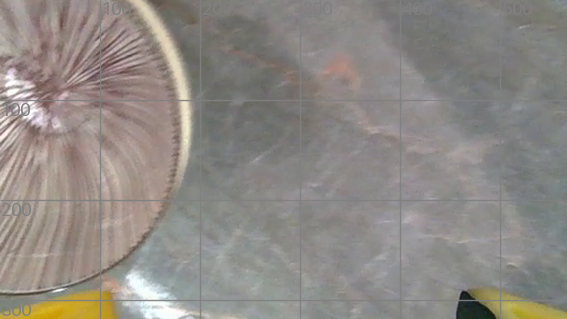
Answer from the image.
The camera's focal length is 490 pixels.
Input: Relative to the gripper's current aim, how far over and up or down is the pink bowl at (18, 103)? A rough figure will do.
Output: 4 inches to the left; 0 inches up
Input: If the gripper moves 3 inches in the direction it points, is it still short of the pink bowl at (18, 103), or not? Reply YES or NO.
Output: YES
